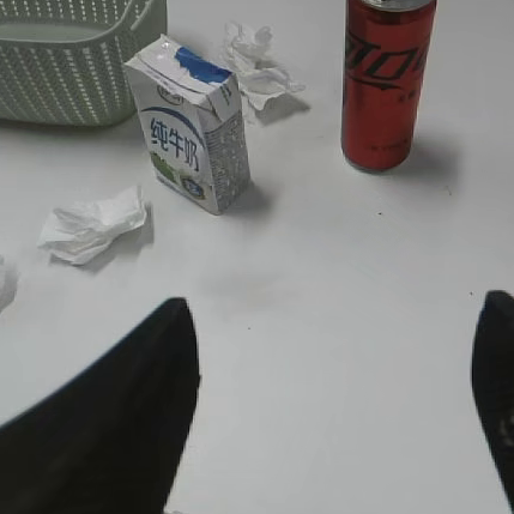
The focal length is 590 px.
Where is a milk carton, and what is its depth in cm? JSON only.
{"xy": [189, 124], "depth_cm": 36.9}
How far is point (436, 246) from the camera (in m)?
0.42
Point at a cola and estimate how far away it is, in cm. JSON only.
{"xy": [389, 66], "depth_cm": 37.8}
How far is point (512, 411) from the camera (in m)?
0.10
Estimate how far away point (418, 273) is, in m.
0.40
